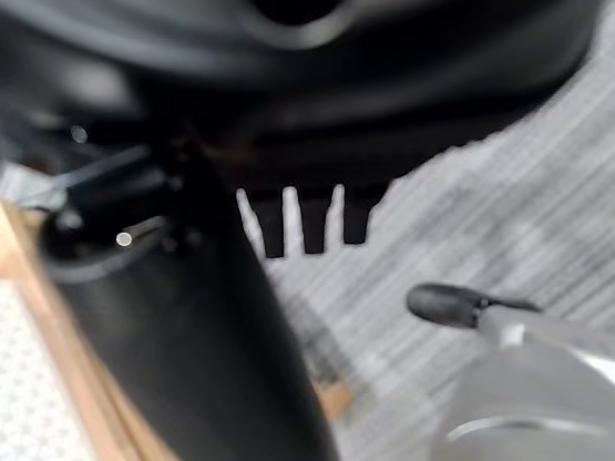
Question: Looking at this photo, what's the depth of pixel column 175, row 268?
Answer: ~3.0 inches

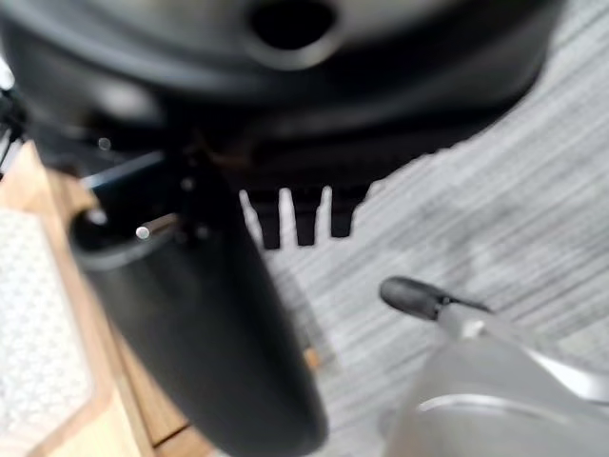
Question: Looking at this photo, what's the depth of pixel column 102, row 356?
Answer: ~11.6 inches

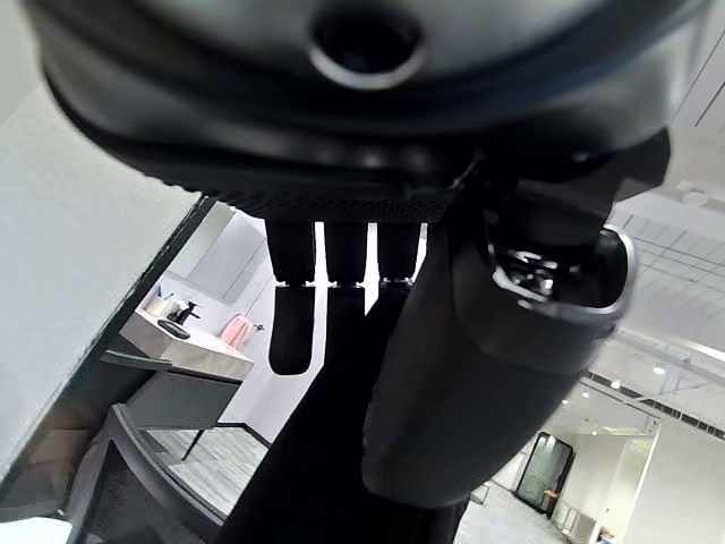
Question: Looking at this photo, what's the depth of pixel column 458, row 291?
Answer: ~2.6 inches

